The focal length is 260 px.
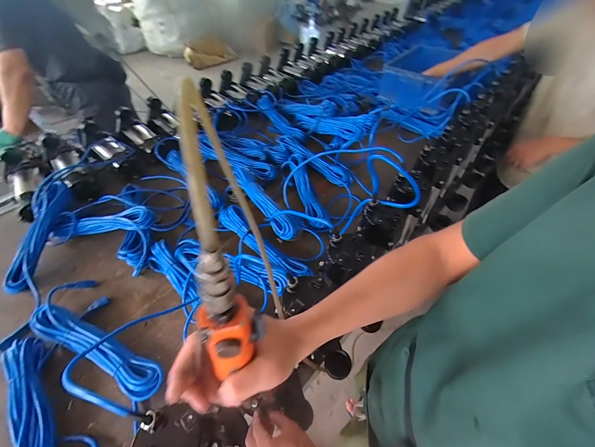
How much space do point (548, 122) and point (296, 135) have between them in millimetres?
911

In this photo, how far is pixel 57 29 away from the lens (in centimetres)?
117.8

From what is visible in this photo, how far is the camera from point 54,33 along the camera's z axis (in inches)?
46.57

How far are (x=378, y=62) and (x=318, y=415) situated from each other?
2.011 meters

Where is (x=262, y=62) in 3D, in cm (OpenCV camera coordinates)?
(-19.3, -88.2, 144.1)

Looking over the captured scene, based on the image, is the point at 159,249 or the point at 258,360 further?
the point at 159,249

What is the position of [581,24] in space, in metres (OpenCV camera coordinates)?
(0.644, -0.450, 0.597)

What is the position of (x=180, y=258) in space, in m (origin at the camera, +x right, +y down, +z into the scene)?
(-0.320, 0.096, 0.718)

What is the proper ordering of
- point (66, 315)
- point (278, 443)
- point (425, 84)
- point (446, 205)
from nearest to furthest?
point (278, 443), point (66, 315), point (446, 205), point (425, 84)

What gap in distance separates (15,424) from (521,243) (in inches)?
33.61

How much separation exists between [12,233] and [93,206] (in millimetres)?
226

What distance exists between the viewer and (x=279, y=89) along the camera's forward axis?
1.369 meters

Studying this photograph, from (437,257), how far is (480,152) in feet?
3.053

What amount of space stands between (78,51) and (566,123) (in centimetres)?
200.2

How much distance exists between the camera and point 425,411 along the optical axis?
0.309 meters

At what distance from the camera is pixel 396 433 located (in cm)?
36.8

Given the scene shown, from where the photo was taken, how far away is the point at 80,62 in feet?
4.237

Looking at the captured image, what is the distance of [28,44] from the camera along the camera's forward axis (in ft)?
3.851

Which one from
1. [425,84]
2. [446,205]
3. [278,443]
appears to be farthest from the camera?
[425,84]

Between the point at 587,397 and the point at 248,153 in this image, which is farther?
the point at 248,153

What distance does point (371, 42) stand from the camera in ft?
6.562

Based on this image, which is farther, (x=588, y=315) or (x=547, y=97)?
(x=547, y=97)

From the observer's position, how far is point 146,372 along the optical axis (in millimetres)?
552
